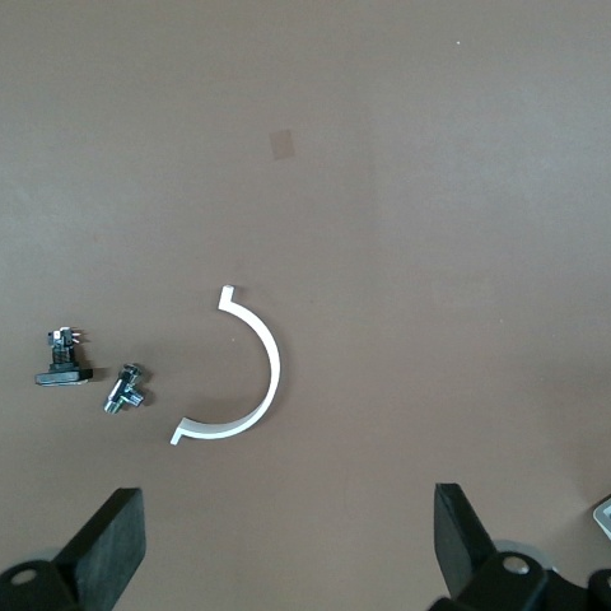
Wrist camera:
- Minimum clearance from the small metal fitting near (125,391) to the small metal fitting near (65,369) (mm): 28 mm
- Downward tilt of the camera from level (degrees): 82°
